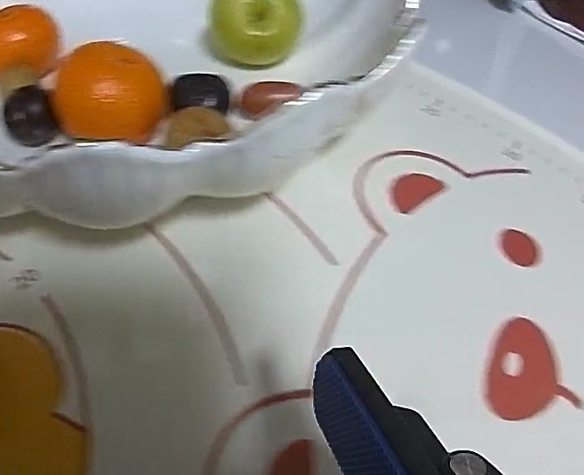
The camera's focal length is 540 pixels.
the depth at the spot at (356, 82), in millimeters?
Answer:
I'd say 170 millimeters.
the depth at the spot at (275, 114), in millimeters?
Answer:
I'd say 140 millimeters.
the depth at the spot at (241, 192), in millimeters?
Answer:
I'd say 186 millimeters.
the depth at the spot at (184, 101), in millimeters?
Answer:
I'd say 212 millimeters.
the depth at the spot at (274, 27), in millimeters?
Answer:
I'd say 248 millimeters.
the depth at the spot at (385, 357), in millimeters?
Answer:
I'd say 180 millimeters.
